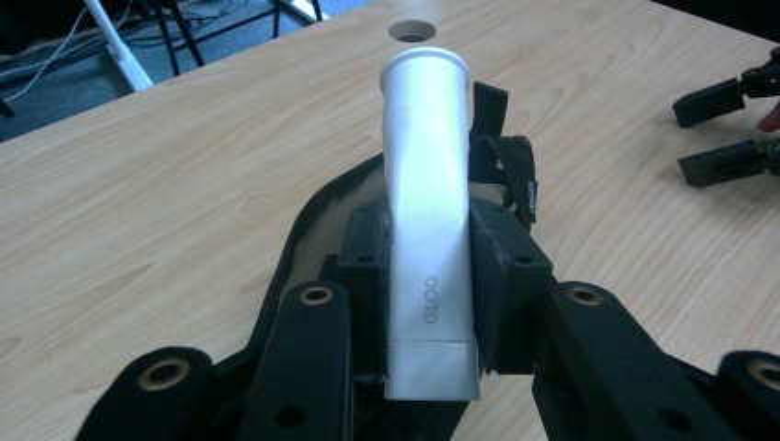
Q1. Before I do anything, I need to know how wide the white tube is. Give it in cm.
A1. Roughly 1.9 cm

